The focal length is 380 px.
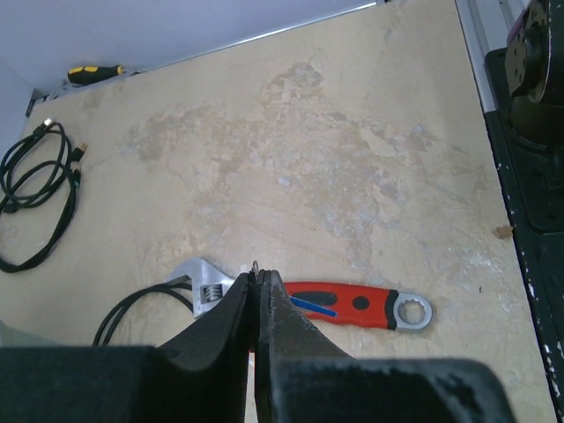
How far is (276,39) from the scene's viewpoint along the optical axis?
53.3 centimetres

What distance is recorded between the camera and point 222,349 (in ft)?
0.248

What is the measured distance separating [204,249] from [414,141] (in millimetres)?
249

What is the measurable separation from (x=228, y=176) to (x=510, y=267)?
300 mm

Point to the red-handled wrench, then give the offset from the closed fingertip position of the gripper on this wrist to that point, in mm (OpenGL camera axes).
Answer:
(346, 306), offset (63, -55, -173)

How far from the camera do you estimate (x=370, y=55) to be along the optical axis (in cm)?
45.7

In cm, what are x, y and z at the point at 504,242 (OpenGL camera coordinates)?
(18.5, -2.6, -31.5)

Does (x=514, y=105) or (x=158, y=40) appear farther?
(x=158, y=40)

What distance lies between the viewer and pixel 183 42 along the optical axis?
62.3 cm

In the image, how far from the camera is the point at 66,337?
0.429m

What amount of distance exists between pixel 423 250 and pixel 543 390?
13.0cm

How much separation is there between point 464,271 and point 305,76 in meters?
0.301

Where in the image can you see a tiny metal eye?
(255,265)

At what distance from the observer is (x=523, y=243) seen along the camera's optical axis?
308mm

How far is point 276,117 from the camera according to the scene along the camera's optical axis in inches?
18.35

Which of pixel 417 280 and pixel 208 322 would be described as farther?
pixel 417 280

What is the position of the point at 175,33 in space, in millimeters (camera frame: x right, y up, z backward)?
(-171, 286, -607)

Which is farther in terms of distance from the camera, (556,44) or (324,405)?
(556,44)

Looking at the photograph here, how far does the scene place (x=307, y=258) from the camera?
370mm
